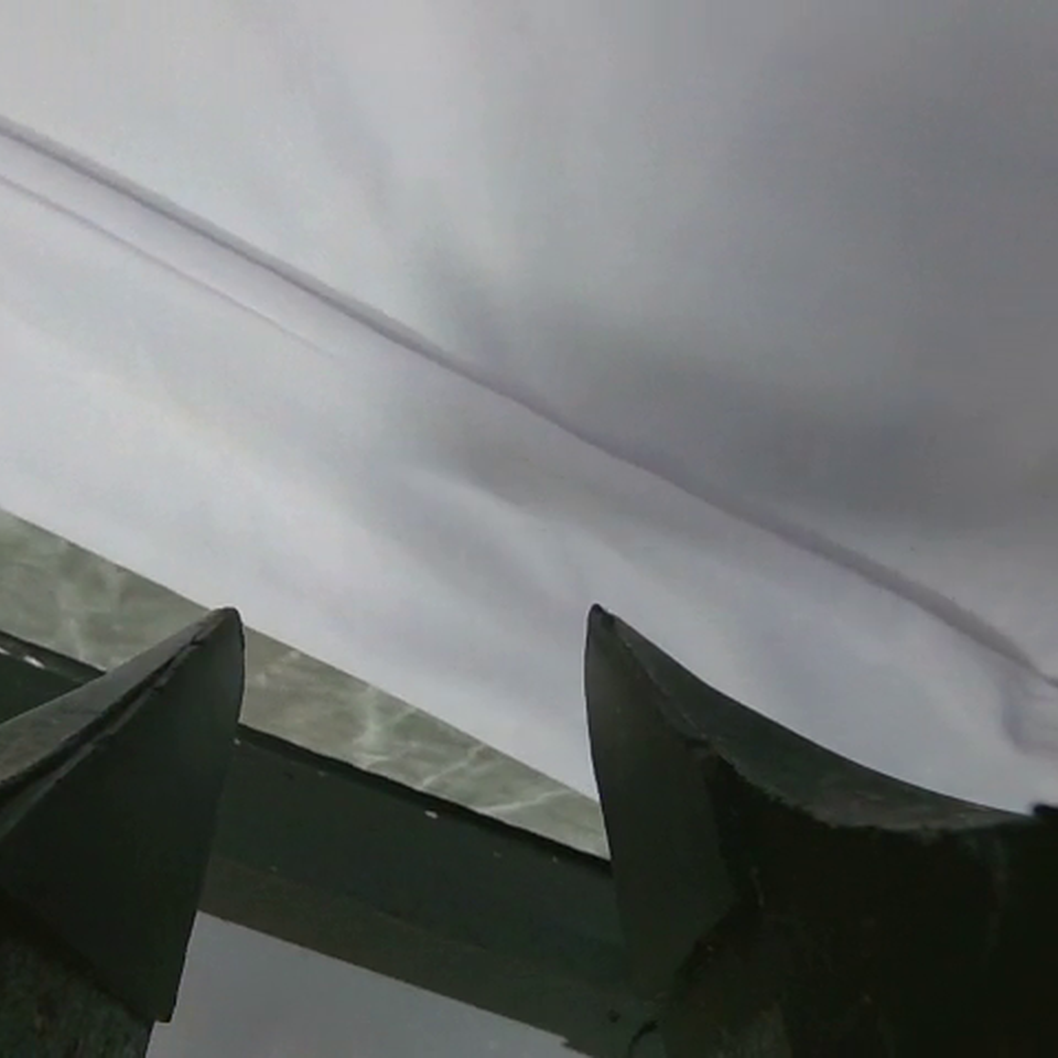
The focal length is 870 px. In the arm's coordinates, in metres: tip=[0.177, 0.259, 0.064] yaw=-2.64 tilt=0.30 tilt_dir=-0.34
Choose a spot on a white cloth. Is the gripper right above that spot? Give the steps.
White cloth: at (419, 329)
Where the gripper would land: (466, 468)
Gap right in the image ≈ -0.009 m
Gap up in the image ≈ 0.031 m
Image right, in the arm's axes = (cos(yaw), sin(yaw)) = (cos(-2.64), sin(-2.64)) = (-0.877, -0.481)
Image up, in the arm's axes = (-sin(yaw), cos(yaw)) = (0.481, -0.877)
Move = gap right * image right + gap up * image up = -0.009 * (-0.877, -0.481) + 0.031 * (0.481, -0.877) = (0.023, -0.023) m
Goal = tip + move = (0.177, 0.259) + (0.023, -0.023) = (0.200, 0.236) m
Length of the move = sqrt(0.023^2 + (-0.023)^2) = 0.033 m
Lined up (within 0.02 m)? 0.033 >= 0.02, so no
